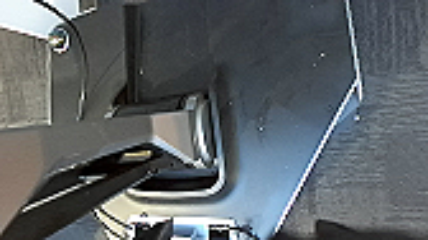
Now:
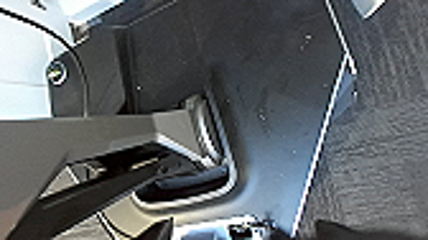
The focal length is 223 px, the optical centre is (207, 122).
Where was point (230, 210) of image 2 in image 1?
[213, 210]
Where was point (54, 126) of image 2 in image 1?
[48, 131]
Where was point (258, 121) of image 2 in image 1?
[256, 129]
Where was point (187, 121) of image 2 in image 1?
[185, 123]
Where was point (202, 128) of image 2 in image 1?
[199, 131]
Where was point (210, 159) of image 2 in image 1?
[202, 162]
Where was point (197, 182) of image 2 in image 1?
[187, 177]
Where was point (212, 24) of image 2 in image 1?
[227, 21]
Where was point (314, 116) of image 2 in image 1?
[312, 134]
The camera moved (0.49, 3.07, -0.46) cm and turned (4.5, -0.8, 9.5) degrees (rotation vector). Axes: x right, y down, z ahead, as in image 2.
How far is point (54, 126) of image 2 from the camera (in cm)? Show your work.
Same point in image 1: (48, 131)
Lens distortion: small
Corrected for the turn = (48, 131) rotated by (-4.5, 0.8, -9.5) degrees = (56, 174)
Disparity in y = 174 - 126 = 48 px
Pixels from centre = 174 - 122 = 52 px
Depth = (focal length * move down - pixels from centre * move ahead) / disparity = (223 * 3.07 - 52 * (-0.46)) / 48 = (684.61 - (-23.92)) / 48 = 708.53 / 48 = 14.8 cm
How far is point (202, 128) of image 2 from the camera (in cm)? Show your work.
Same point in image 1: (199, 131)
Lens distortion: small
Corrected for the turn = (199, 131) rotated by (-4.5, 0.8, -9.5) degrees = (205, 149)
Disparity in y = 149 - 128 = 21 px
Pixels from centre = 149 - 122 = 27 px
Depth = (focal length * move down - pixels from centre * move ahead) / disparity = (223 * 3.07 - 27 * (-0.46)) / 21 = (684.61 - (-12.42)) / 21 = 697.03 / 21 = 33.2 cm
